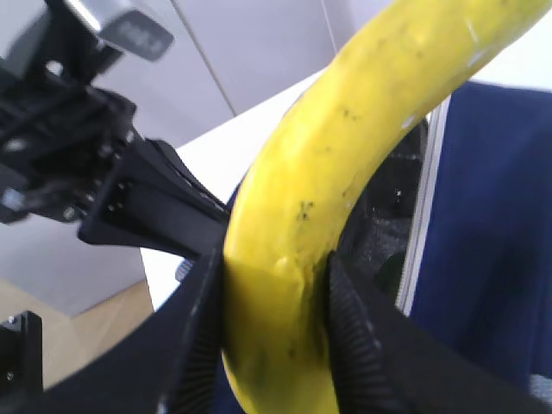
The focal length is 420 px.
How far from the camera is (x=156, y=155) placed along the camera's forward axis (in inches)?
9.01

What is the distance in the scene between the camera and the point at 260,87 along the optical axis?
3.562ft

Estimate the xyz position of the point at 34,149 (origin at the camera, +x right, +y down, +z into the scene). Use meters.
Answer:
(-0.111, -0.019, 0.194)

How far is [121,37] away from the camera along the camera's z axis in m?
0.234

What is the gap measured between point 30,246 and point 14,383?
76.5 centimetres

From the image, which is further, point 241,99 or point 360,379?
point 241,99

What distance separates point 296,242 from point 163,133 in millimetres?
973

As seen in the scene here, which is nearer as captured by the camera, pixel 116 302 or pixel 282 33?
pixel 282 33

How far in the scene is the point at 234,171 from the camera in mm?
555

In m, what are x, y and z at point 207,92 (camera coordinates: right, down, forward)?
(-0.168, -0.235, 1.012)

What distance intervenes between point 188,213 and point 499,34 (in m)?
0.174

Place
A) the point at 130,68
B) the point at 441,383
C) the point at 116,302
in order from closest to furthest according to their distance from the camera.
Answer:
the point at 441,383 → the point at 130,68 → the point at 116,302

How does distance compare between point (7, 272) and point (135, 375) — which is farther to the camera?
point (7, 272)

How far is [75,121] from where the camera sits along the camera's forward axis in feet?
0.662

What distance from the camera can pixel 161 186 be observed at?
0.734 feet

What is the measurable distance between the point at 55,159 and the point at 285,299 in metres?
0.153

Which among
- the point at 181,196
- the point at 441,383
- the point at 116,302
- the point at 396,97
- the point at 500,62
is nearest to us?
the point at 441,383

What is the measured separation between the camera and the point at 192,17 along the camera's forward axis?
34.71 inches

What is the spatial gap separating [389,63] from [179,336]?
0.074 meters

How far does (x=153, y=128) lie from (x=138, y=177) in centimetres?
82.2

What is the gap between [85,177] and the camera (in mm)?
212

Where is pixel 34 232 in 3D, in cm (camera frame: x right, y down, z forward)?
(-61.5, 10.4, 108.0)

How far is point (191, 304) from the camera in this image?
0.288 feet
